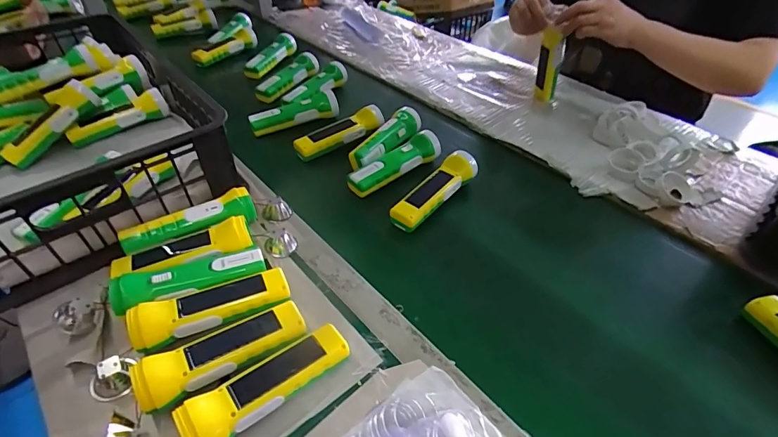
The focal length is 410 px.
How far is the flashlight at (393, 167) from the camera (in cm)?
68.5
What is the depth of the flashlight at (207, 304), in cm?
46.2
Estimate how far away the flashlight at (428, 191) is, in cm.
63.8
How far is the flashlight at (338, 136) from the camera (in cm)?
75.0
